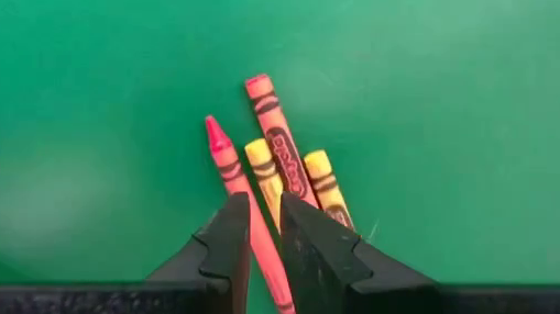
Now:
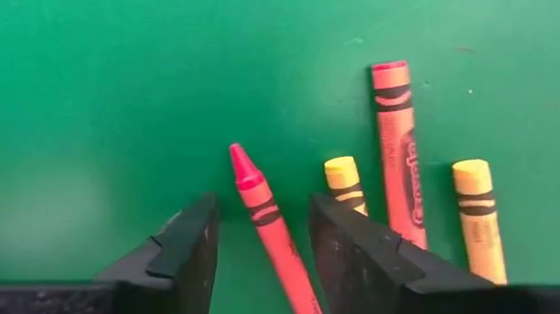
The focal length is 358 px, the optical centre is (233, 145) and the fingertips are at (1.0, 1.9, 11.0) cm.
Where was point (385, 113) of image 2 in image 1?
[263, 113]
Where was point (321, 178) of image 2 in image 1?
[244, 157]
